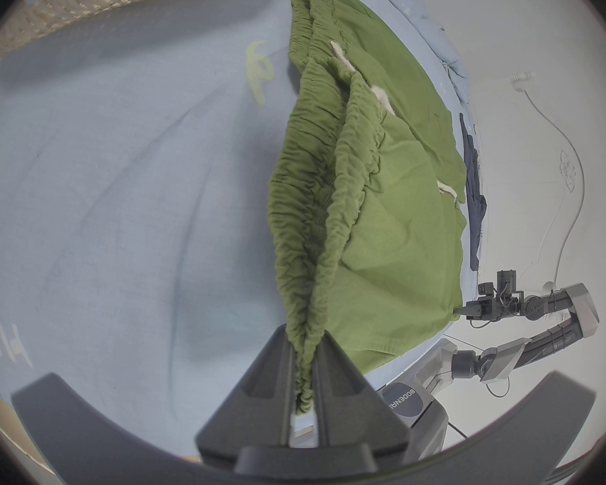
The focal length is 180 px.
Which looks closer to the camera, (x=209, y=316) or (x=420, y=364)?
(x=209, y=316)

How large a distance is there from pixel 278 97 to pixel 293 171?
0.059m

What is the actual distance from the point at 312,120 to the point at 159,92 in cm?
8.4

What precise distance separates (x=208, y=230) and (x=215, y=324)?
0.051 meters

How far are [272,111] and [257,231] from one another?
75mm

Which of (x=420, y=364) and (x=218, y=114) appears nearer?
(x=218, y=114)

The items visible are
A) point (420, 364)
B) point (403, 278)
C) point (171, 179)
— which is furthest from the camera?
point (420, 364)

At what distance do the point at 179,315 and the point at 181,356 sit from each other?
0.026 m

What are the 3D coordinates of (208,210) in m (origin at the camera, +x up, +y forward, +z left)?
(0.015, 0.083, 0.047)

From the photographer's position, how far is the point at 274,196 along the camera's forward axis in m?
0.085

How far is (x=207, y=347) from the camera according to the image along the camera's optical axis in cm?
8.7

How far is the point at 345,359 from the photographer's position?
0.066 metres

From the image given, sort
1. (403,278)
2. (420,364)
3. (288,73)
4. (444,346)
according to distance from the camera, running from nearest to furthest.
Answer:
(288,73) < (403,278) < (420,364) < (444,346)

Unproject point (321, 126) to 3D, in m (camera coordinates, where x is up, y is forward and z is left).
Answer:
(0.064, 0.088, -0.010)

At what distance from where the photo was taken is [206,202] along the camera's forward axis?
82 mm

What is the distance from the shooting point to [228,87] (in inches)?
3.07

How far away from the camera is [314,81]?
0.084m

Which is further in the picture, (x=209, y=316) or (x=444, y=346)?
(x=444, y=346)

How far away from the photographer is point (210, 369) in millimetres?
88

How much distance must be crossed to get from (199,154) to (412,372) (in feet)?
1.585

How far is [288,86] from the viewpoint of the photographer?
98mm

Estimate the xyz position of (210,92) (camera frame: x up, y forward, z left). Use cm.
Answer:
(8.1, 7.3, 5.1)

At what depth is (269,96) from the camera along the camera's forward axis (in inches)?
3.63
